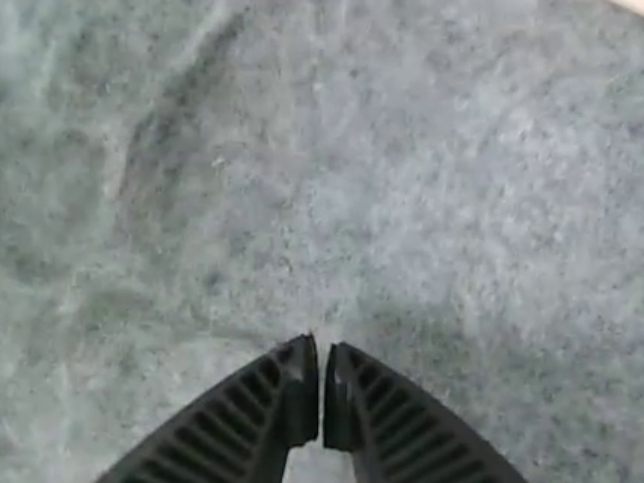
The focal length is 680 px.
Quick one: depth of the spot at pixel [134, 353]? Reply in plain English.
The spot at pixel [134, 353] lies at roughly 0.15 metres from the camera.

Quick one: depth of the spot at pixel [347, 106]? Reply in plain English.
The spot at pixel [347, 106] lies at roughly 0.16 metres from the camera.

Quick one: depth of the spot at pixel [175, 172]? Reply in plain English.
The spot at pixel [175, 172] lies at roughly 0.16 metres from the camera.

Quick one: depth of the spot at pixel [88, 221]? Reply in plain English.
The spot at pixel [88, 221] lies at roughly 0.16 metres from the camera.

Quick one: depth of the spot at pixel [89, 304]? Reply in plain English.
The spot at pixel [89, 304] lies at roughly 0.15 metres from the camera.

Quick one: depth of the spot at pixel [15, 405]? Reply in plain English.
The spot at pixel [15, 405] lies at roughly 0.15 metres from the camera.

